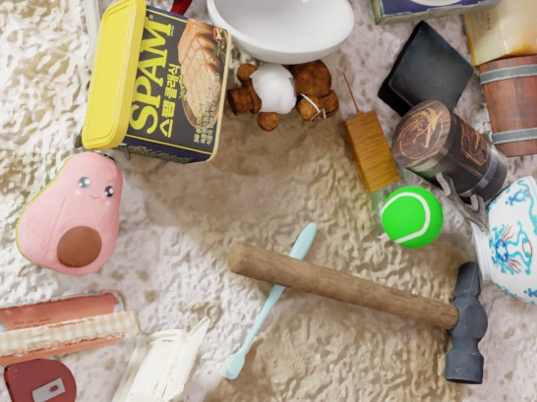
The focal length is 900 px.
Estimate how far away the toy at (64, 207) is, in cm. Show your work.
Opposite edges: (77, 153), (77, 275)
Actual span across the line of sight ≈ 10.7 cm
Span in the image = 275 - 153 = 122 px
Depth = focal length × actual span / span in the image = 900 × 10.7 / 122 = 78.9 cm
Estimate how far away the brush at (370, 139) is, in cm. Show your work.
Opposite edges: (342, 72), (386, 187)
Actual span across the line of sight ≈ 13.4 cm
Span in the image = √((386 - 342)² + (187 - 72)²) = 123 px
Depth = focal length × actual span / span in the image = 900 × 13.4 / 123 = 98.0 cm
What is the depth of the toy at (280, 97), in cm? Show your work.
Opposite edges: (227, 98), (336, 95)
Actual span across the line of sight ≈ 11.1 cm
Span in the image = √((336 - 227)² + (98 - 95)²) = 109 px
Depth = focal length × actual span / span in the image = 900 × 11.1 / 109 = 91.7 cm
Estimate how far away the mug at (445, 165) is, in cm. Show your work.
Opposite edges: (401, 119), (498, 195)
Actual span across the line of sight ≈ 13.4 cm
Span in the image = √((498 - 401)² + (195 - 119)²) = 123 px
Depth = focal length × actual span / span in the image = 900 × 13.4 / 123 = 98.0 cm
